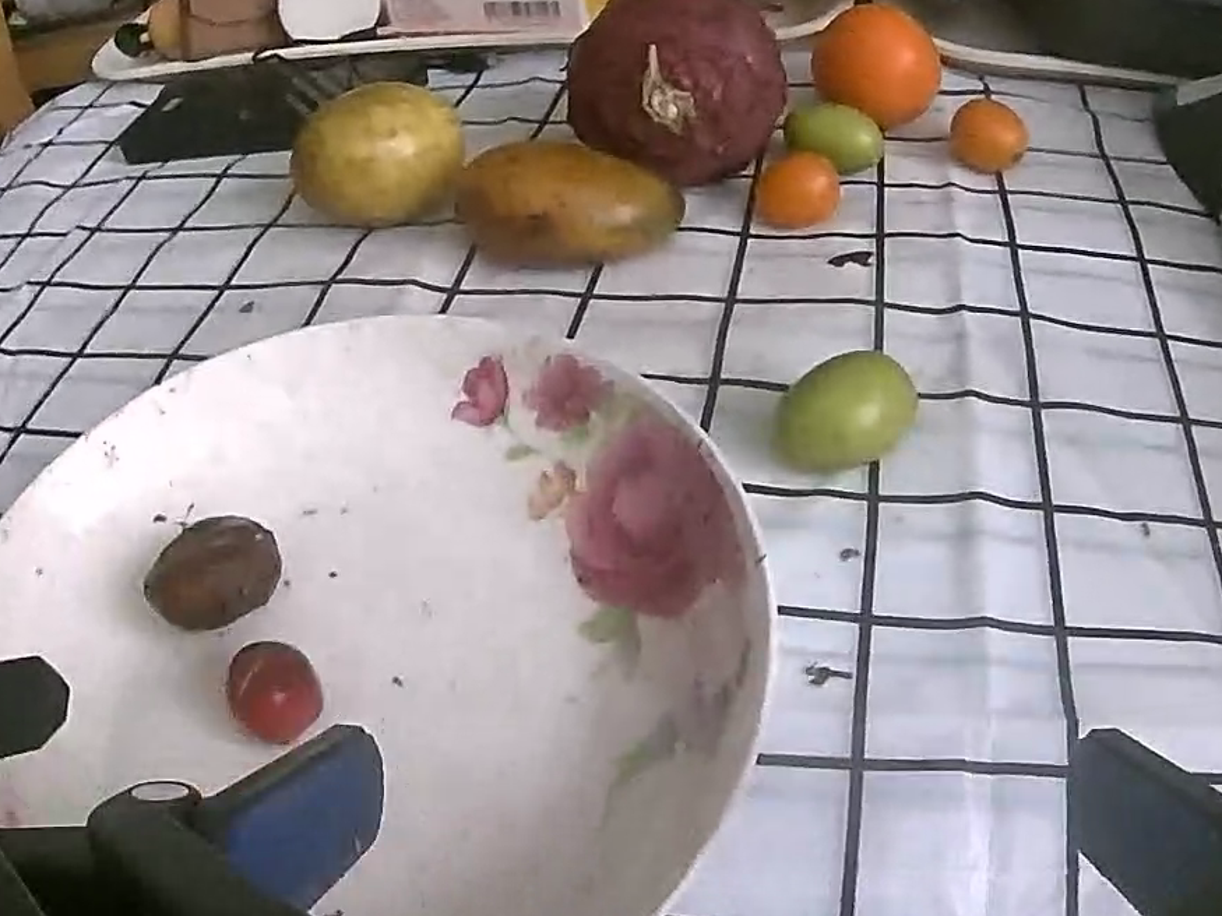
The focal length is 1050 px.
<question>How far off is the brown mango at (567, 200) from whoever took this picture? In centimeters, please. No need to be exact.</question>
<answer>32 centimeters</answer>
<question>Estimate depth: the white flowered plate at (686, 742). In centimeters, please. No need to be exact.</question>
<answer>20 centimeters</answer>
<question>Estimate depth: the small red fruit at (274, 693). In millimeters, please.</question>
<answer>208 millimeters</answer>
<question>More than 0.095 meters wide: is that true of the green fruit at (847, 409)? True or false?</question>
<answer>false</answer>
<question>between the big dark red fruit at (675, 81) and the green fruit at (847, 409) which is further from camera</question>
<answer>the big dark red fruit</answer>
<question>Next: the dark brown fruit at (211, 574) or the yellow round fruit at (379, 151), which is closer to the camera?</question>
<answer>the dark brown fruit</answer>
